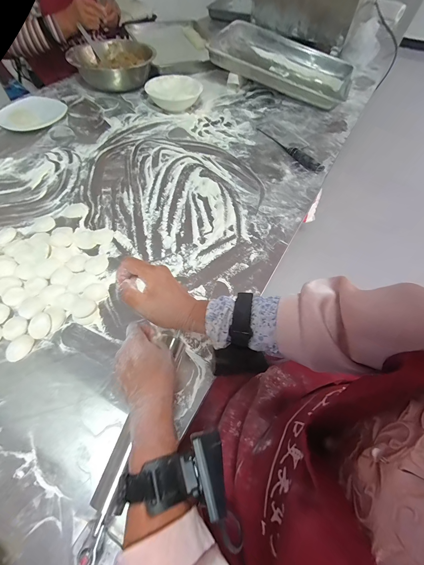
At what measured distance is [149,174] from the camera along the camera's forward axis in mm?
646

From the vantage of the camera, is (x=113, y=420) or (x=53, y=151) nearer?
(x=113, y=420)

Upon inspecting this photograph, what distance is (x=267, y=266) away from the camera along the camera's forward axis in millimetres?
502

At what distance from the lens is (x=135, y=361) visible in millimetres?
289

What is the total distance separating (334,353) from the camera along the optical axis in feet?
0.895

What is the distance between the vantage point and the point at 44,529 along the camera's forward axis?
0.289 metres

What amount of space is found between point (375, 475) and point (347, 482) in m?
0.028

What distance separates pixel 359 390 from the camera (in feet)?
0.791

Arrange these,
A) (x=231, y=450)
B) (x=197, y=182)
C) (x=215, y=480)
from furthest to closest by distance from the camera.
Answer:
(x=197, y=182) > (x=231, y=450) > (x=215, y=480)

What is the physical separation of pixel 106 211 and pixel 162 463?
0.509 meters

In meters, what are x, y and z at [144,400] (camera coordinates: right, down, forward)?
(-0.068, 0.118, 0.259)

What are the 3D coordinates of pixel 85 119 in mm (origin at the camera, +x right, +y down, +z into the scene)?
(-388, -499, 788)

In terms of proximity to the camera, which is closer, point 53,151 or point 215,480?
point 215,480

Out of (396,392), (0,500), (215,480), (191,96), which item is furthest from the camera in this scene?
(191,96)

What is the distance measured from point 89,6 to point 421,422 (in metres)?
1.452

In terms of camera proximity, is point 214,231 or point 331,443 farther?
point 214,231

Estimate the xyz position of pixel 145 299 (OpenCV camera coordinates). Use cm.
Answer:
(-8.0, 2.1, 30.7)

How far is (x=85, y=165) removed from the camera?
66.6cm

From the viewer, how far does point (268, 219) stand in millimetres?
575

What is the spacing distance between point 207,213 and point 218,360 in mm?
358

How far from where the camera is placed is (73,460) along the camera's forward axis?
32.7 centimetres

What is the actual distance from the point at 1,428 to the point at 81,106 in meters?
0.940

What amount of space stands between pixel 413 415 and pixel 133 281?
0.301 metres
